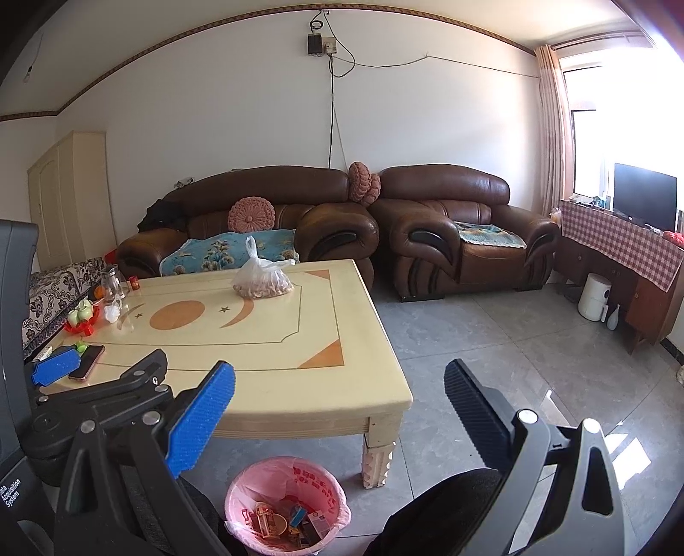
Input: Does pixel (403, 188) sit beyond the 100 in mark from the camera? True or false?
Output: false
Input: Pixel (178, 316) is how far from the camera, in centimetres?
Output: Maybe 73.8 cm.
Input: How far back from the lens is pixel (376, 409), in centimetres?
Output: The depth is 43.9 cm.
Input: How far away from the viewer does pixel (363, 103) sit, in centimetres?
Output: Close to 189.7 cm.
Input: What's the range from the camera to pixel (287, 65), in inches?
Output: 66.8 in.
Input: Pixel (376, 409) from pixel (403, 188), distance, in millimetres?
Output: roughly 1918 mm
